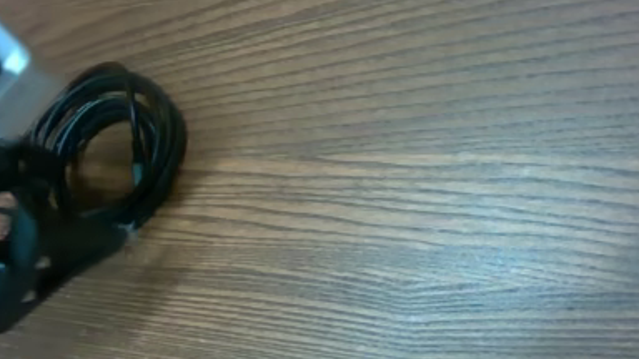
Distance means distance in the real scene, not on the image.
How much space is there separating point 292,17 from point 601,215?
22.6cm

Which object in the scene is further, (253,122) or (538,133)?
(253,122)

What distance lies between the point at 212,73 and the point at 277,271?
14.6 cm

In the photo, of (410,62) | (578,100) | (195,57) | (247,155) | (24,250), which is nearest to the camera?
(24,250)

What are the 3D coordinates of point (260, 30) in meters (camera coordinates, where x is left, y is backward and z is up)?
(0.040, -0.370, 0.101)

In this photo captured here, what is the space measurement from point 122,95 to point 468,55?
0.232 metres

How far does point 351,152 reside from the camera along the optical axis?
0.328 metres

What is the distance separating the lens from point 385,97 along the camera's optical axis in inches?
12.91

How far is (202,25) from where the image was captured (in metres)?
0.388

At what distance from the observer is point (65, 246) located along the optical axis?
0.907 ft

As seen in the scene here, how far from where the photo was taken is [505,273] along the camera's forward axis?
0.282m

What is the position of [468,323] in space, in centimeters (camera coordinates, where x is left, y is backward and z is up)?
(-7.9, -28.3, -7.7)

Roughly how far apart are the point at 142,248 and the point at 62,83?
0.155 meters

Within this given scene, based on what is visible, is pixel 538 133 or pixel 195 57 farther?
pixel 195 57

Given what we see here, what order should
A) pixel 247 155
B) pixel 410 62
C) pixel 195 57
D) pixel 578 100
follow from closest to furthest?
pixel 578 100 < pixel 410 62 < pixel 247 155 < pixel 195 57

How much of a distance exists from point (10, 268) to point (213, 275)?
0.119 metres

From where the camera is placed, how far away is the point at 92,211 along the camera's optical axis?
0.371 meters

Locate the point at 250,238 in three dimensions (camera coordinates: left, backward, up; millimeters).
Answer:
(43, -338, -37)

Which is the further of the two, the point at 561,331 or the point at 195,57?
the point at 195,57

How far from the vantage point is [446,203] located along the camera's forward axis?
301 mm

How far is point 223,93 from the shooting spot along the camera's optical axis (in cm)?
36.9

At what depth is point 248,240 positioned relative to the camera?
1.109 ft

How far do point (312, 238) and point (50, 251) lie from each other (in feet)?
0.460
